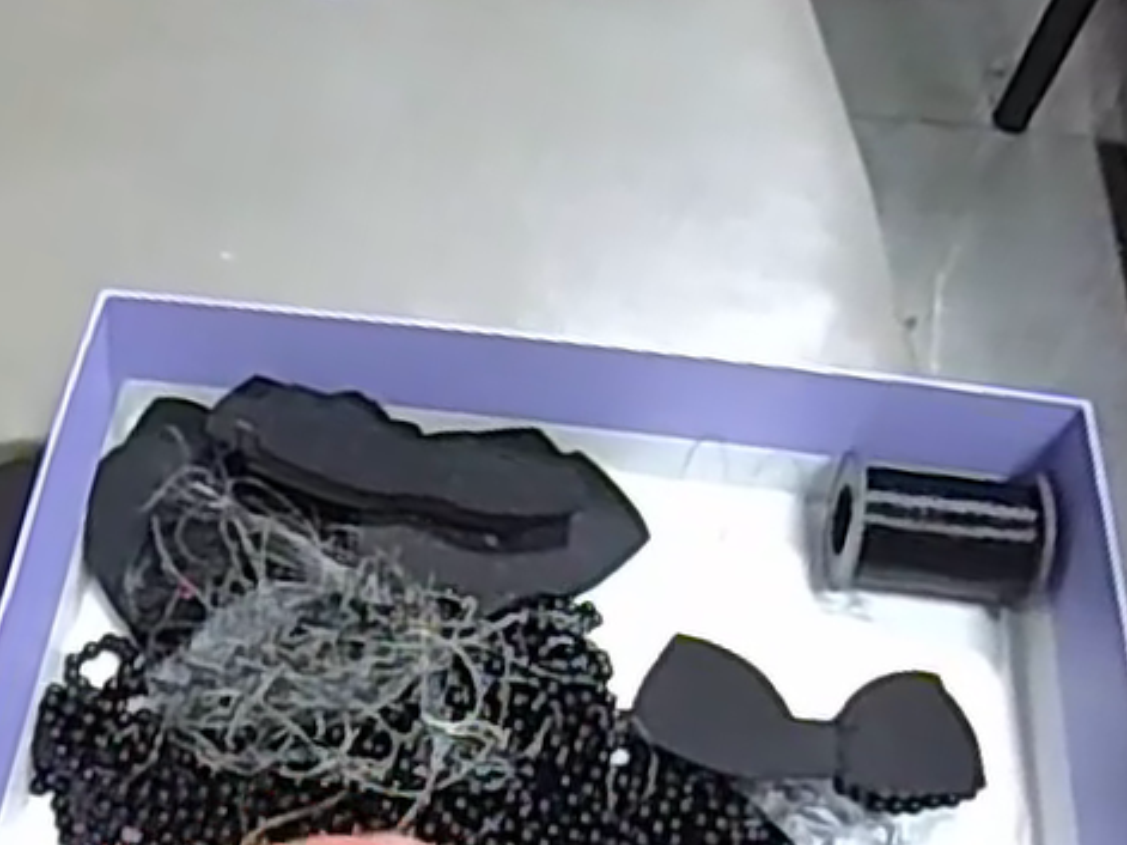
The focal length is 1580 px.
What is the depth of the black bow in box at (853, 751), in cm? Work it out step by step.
Edges: (631, 707), (982, 760)
Physical size: about 10.0 cm
Size in pixels = sqrt((982 - 631)^2 + (760 - 707)^2) = 355 px
Depth = focal length * physical size / size in pixels = 1580 * 10.0 / 355 = 44.5 cm
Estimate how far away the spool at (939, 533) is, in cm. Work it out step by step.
Edges: (823, 524), (1055, 545)
Physical size: about 7.0 cm
Size in pixels = sqrt((1055 - 823)^2 + (545 - 524)^2) = 233 px
Depth = focal length * physical size / size in pixels = 1580 * 7.0 / 233 = 47.5 cm
